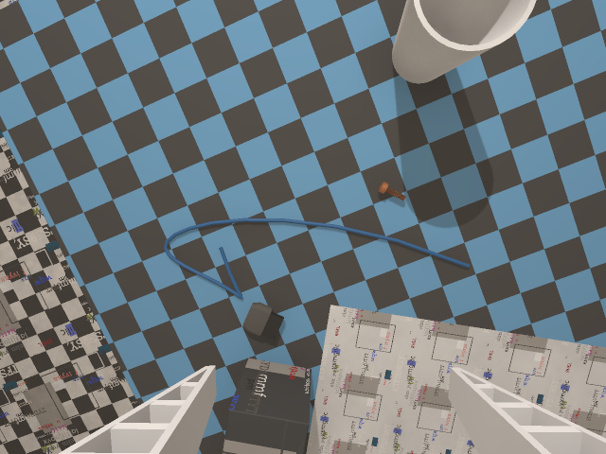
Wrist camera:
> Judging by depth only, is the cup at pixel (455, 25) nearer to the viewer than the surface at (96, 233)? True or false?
True
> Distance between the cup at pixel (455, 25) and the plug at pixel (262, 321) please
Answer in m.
About 0.286 m.
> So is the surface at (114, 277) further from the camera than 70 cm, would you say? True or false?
False
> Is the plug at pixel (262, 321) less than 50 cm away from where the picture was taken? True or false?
True
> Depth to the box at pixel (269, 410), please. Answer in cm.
Somewhere near 25.6 cm.
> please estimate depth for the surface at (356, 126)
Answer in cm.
Maybe 28.9 cm.
